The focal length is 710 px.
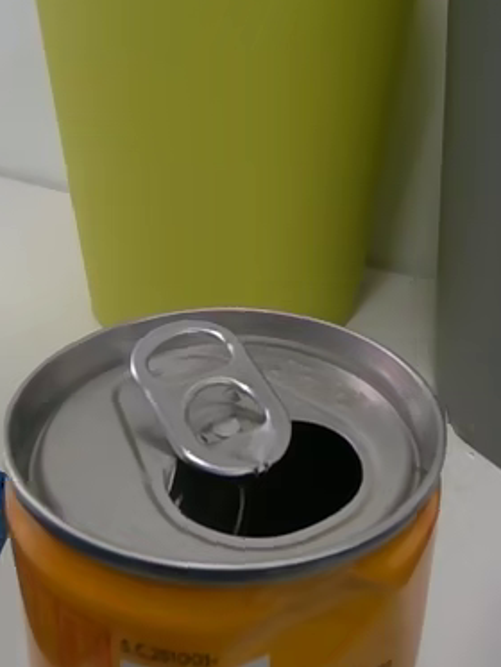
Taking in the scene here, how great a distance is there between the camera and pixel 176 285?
0.34 m

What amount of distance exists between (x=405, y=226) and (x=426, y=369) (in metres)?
0.12

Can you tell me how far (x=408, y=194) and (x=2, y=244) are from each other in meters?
0.28

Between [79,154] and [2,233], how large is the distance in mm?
209

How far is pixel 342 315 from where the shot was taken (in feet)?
1.30

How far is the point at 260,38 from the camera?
0.28m

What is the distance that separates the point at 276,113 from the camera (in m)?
0.29

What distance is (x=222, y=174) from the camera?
1.012 feet

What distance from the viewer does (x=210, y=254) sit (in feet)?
1.09

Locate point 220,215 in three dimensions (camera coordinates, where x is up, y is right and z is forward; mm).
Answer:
(54, -13, 321)

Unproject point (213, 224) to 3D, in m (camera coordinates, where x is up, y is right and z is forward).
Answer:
(0.051, -0.017, 0.323)

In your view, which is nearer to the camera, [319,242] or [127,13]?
[127,13]

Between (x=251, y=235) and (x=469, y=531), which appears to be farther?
(x=251, y=235)

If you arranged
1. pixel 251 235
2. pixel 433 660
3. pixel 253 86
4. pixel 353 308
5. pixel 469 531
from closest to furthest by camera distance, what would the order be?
1. pixel 433 660
2. pixel 469 531
3. pixel 253 86
4. pixel 251 235
5. pixel 353 308

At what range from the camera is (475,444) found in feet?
0.98

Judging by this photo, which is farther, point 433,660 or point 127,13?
point 127,13

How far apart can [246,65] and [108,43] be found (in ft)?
0.20

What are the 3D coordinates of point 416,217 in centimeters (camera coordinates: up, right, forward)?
(7.4, 10.5, 44.1)

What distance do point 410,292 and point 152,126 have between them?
0.679 ft

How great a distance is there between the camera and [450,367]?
11.96 inches

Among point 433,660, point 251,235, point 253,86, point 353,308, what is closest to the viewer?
point 433,660

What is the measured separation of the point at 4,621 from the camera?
219 mm

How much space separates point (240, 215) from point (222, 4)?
9.3cm
